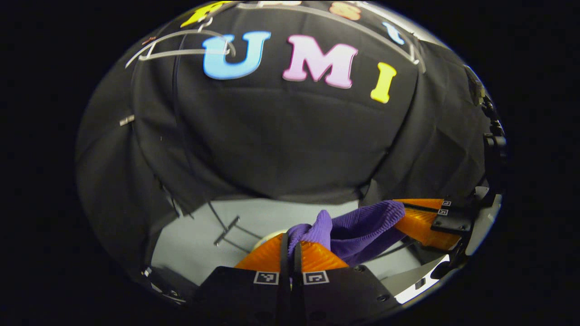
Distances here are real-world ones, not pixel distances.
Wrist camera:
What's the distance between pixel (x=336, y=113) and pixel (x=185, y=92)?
Estimated: 722 millimeters.
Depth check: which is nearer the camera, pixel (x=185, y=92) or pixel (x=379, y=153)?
Looks like pixel (x=185, y=92).
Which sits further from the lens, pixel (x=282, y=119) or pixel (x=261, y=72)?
Looks like pixel (x=282, y=119).
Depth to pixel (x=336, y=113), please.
Depth: 618 millimeters.
